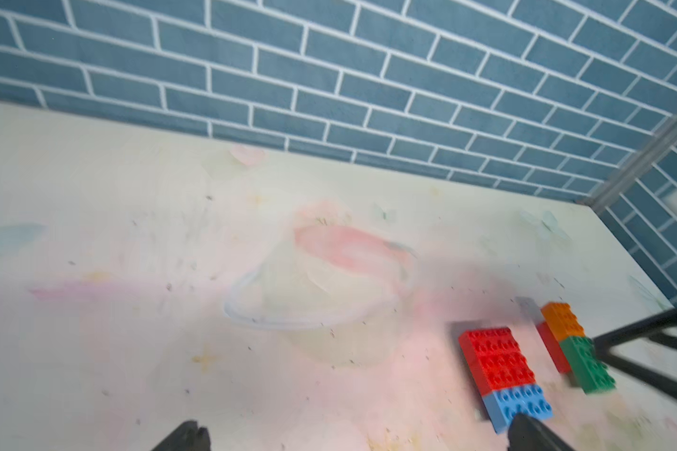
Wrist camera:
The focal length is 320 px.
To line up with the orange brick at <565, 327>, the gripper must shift right.
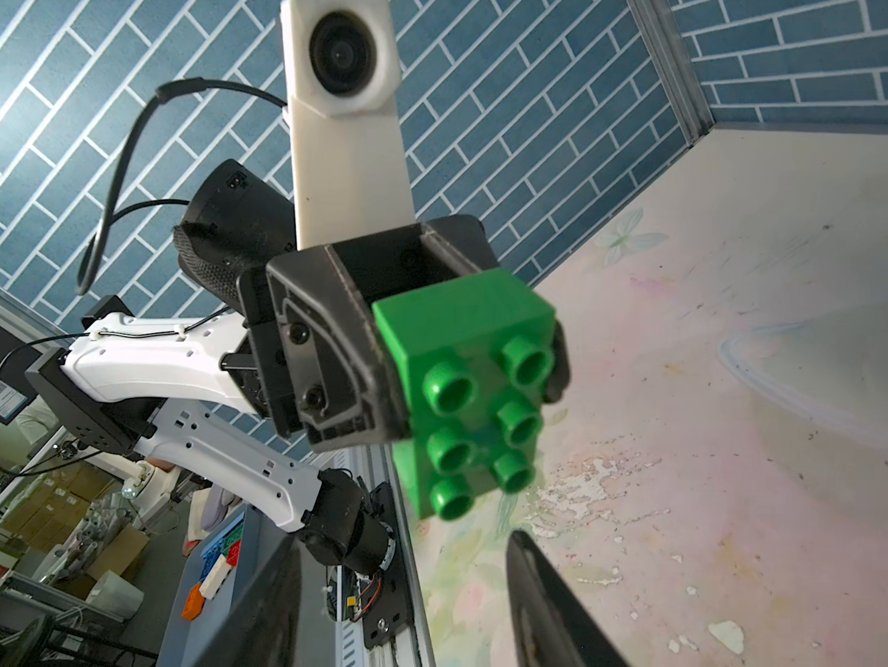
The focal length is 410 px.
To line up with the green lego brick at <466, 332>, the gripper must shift right.
